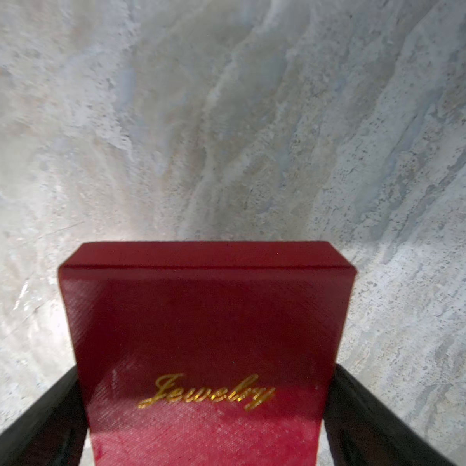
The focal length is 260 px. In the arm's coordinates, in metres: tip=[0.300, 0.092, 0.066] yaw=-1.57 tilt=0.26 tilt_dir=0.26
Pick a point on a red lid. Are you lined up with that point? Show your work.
Red lid: at (204, 322)
Where the gripper would land: (202, 379)
Offset right in the picture ≈ 0.002 m
Offset up in the picture ≈ 0.032 m
Picture right, in the arm's axes = (cos(yaw), sin(yaw)) = (cos(-1.57), sin(-1.57)) = (0.001, -1.000)
Picture up, in the arm's axes = (-sin(yaw), cos(yaw)) = (1.000, 0.001)
Move = offset right * picture right + offset up * picture up = 0.002 * (0.001, -1.000) + 0.032 * (1.000, 0.001) = (0.032, -0.002) m
Target = tip + move = (0.300, 0.092) + (0.032, -0.002) = (0.332, 0.090) m
Length of the move = sqrt(0.032^2 + (-0.002)^2) = 0.032 m
Lined up (within 0.02 m)? 0.032 >= 0.02, so no
